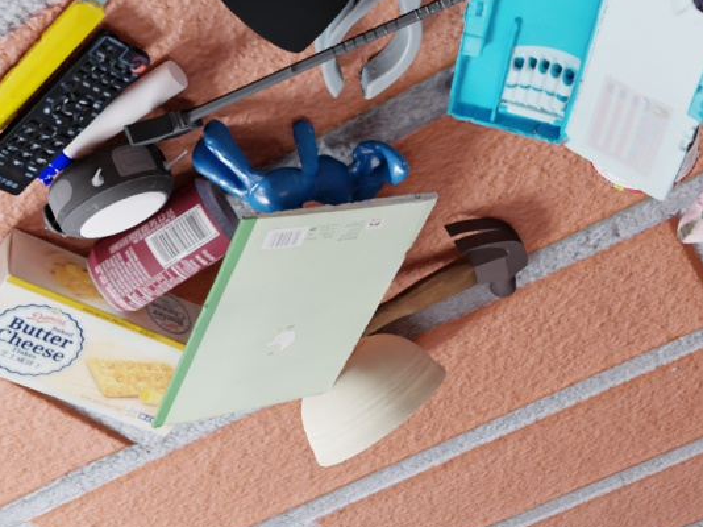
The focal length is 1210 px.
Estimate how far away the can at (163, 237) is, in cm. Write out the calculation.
Endpoints: (96, 286), (231, 197)
Actual size ~ 12.7 cm
Size in pixels = sqrt((231 - 96)**2 + (286 - 197)**2) = 162 px
Depth = focal length * actual size / size in pixels = 1210 * 12.7 / 162 = 94.9 cm
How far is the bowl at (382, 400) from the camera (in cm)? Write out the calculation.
Endpoints: (425, 350), (315, 459)
Actual size ~ 14.8 cm
Size in pixels = sqrt((425 - 315)**2 + (459 - 350)**2) = 155 px
Depth = focal length * actual size / size in pixels = 1210 * 14.8 / 155 = 115.5 cm
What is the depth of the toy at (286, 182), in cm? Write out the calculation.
Endpoints: (194, 167), (406, 163)
Actual size ~ 16.3 cm
Size in pixels = sqrt((406 - 194)**2 + (167 - 163)**2) = 212 px
Depth = focal length * actual size / size in pixels = 1210 * 16.3 / 212 = 93.0 cm
